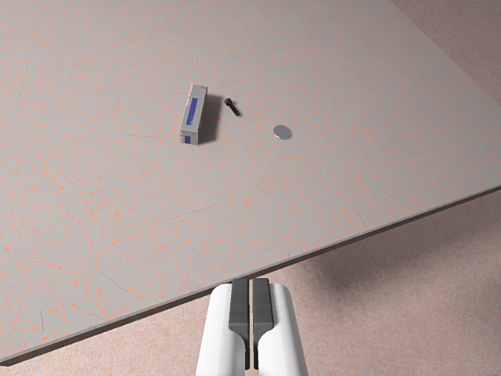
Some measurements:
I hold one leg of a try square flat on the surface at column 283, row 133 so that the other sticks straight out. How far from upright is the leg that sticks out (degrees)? 0
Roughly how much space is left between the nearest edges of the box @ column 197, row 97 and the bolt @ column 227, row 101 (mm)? 23
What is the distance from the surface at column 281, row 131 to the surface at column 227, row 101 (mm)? 83
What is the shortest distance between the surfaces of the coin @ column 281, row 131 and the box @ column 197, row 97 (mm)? 92
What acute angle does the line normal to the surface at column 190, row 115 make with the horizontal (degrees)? 90
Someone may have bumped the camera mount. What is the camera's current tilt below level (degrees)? 56
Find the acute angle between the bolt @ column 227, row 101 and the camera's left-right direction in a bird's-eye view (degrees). 58
